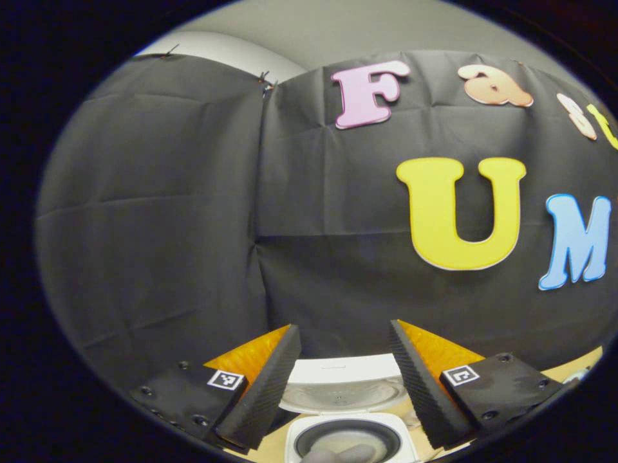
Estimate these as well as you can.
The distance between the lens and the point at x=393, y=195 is 50.5 centimetres.
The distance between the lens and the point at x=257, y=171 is 78.4 centimetres.
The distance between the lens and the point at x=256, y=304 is 73.1 centimetres.
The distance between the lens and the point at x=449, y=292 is 42.8 centimetres.
